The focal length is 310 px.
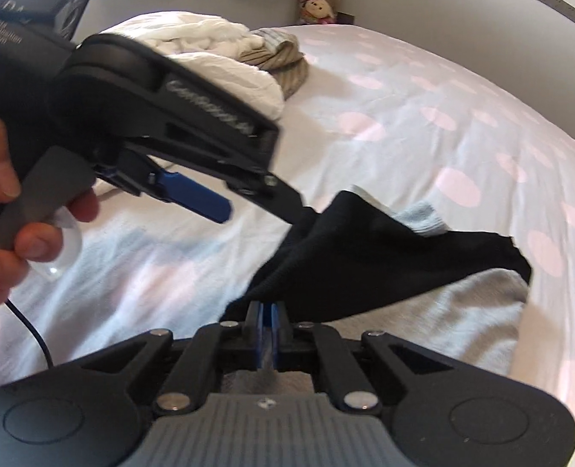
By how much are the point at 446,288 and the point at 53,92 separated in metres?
0.26

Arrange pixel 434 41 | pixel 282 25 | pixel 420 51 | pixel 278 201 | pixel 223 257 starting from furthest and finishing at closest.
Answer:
pixel 282 25 > pixel 434 41 > pixel 420 51 > pixel 223 257 > pixel 278 201

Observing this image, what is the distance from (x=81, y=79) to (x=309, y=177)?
25.4 cm

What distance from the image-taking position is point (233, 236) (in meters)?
0.25

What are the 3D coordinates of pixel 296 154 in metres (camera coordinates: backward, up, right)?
(-0.338, 0.085, 0.011)

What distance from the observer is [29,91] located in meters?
0.08

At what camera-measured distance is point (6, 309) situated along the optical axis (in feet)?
0.55

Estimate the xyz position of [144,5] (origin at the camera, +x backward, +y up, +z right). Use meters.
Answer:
(-1.025, 1.000, -0.607)

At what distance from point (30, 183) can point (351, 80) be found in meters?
0.53

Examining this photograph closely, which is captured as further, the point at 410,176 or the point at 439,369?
the point at 410,176

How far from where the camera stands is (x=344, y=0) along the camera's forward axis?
65.32 inches

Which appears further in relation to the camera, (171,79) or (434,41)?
(434,41)

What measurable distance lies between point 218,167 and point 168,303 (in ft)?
0.39

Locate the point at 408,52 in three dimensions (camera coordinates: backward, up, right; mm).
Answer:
(-805, 543, 374)

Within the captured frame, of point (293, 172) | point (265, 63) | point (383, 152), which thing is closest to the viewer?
point (293, 172)

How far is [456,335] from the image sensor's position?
0.623ft

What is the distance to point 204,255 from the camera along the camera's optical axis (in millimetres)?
235

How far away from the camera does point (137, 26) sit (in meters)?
0.36

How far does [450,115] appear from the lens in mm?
489

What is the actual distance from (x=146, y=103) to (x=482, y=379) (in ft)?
0.39

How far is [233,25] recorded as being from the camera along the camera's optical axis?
0.43 m

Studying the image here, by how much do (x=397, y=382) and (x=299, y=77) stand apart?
478 millimetres

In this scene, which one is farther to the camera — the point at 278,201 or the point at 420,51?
the point at 420,51
